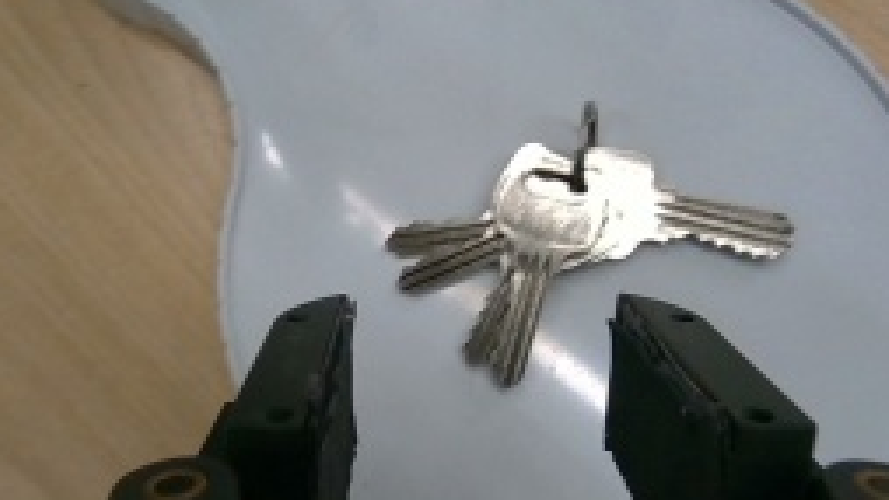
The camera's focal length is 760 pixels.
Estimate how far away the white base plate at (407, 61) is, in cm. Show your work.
Real span ≈ 16.5 cm
Opposite edges: (227, 321), (873, 71)
Span in pixels = √((873 - 227)² + (321 - 71)²) = 693 px
Depth = focal length · real span / span in pixels = 760 · 16.5 / 693 = 18.1 cm
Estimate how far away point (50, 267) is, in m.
0.197
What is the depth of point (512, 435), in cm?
16.8
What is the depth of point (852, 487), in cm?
6.9
